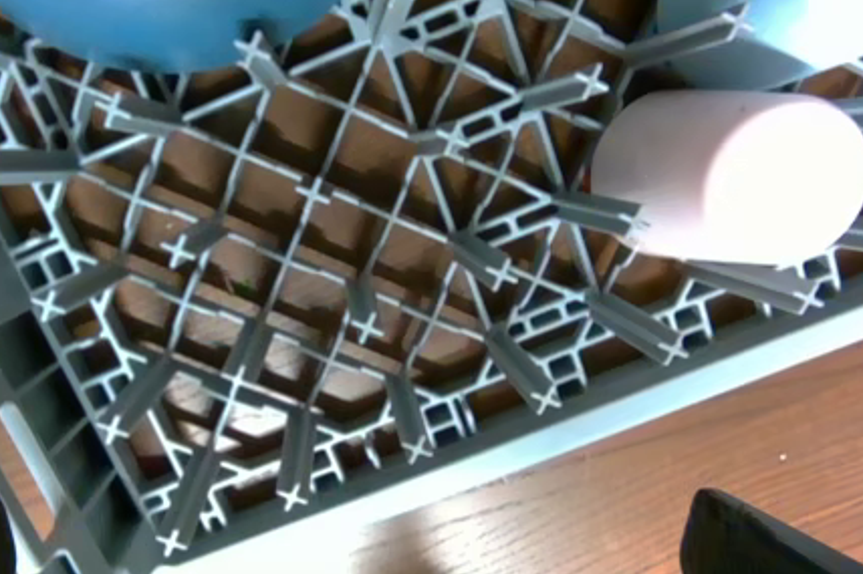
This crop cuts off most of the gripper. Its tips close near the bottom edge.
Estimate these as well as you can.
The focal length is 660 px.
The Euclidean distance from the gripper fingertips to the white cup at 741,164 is 0.199 m.
